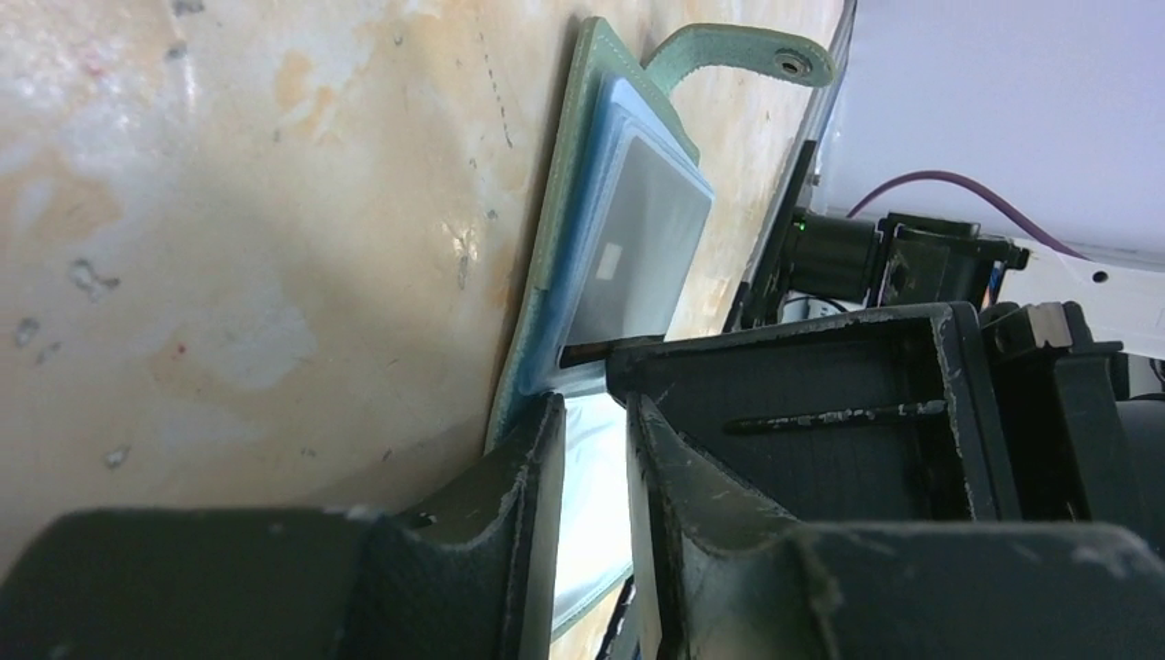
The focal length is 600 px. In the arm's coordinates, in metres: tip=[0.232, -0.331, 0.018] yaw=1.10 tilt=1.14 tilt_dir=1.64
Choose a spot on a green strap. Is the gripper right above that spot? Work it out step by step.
Green strap: pixel (782, 55)
Where the gripper would land: (570, 401)
Gap right in the picture ≈ 0.052 m
Gap up in the picture ≈ 0.083 m
Picture right, in the arm's axes = (cos(yaw), sin(yaw)) = (cos(1.10), sin(1.10)) = (0.454, 0.891)
Picture up, in the arm's axes = (-sin(yaw), cos(yaw)) = (-0.891, 0.454)
Move = gap right × picture right + gap up × picture up = 0.052 × (0.454, 0.891) + 0.083 × (-0.891, 0.454) = (-0.050, 0.084) m
Goal = tip + move = (0.232, -0.331) + (-0.050, 0.084) = (0.182, -0.247) m
Length of the move = √((-0.050)² + 0.084²) = 0.098 m
Lined up (within 0.02 m)? 0.098 ≥ 0.02, so no
